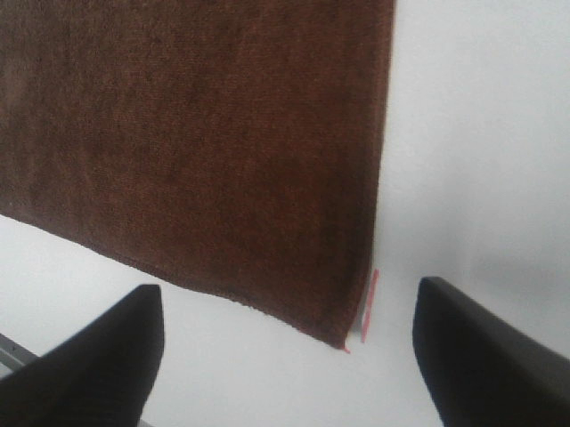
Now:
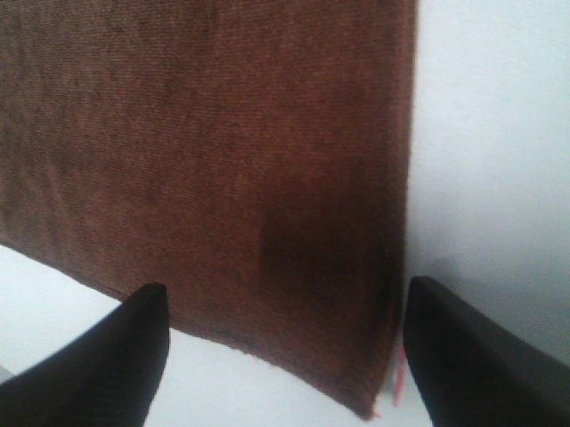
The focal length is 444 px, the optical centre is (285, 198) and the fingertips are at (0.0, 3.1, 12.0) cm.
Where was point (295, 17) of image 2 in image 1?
[301, 36]
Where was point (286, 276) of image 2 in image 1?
[282, 240]
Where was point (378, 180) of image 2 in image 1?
[359, 161]
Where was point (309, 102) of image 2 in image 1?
[309, 101]
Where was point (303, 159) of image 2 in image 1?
[301, 145]
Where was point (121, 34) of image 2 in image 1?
[159, 44]
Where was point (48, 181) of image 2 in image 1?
[79, 164]
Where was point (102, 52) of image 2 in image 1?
[141, 57]
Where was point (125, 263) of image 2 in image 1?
[142, 235]
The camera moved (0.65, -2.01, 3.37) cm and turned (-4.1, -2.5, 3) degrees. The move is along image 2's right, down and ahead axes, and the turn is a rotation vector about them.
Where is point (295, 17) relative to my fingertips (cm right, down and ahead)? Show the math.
In image 1: (301, 36)
Lens distortion: small
With the camera's turn undone = (301, 36) rotated by (4.1, 2.5, -3) degrees = (312, -3)
Disparity in y = -3 - 17 = -20 px
Pixels from centre = -3 - 198 = -201 px
Depth = (focal length * move down - pixels from centre * move ahead) / disparity = (444 * (-2.01) - (-201) * 3.37) / (-20) = (-892.44 - (-677.37)) / (-20) = -215.07 / (-20) = 10.8 cm
Right of the camera = (x - centre x) * depth / focal length = (295 - 285) * 10.8 / 444 = 0.2 cm
Down from the camera = (y - centre y) * depth / focal length = (17 - 198) * 10.8 / 444 = -4.4 cm
From the fingertips = (right, down, depth) - fingertips = (0.2, -4.4, 10.8) - (0.0, 3.1, 12.0) = (0.2, -7.5, -1.2) cm
Is that point where the fingertips would close? no
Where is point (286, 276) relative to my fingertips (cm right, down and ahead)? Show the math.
In image 1: (282, 240)
Lens distortion: small
With the camera's turn undone = (282, 240) rotated by (4.1, 2.5, -3) degrees = (303, 208)
Disparity in y = 208 - 276 = -68 px
Pixels from centre = 208 - 198 = 10 px
Depth = (focal length * move down - pixels from centre * move ahead) / disparity = (444 * (-2.01) - 10 * 3.37) / (-68) = (-892.44 - 33.7) / (-68) = -926.14 / (-68) = 13.6 cm
Right of the camera = (x - centre x) * depth / focal length = (286 - 285) * 13.6 / 444 = 0.0 cm
Down from the camera = (y - centre y) * depth / focal length = (276 - 198) * 13.6 / 444 = 2.4 cm
From the fingertips = (right, down, depth) - fingertips = (0.0, 2.4, 13.6) - (0.0, 3.1, 12.0) = (0.0, -0.7, 1.6) cm
Is that point where the fingertips would close? no
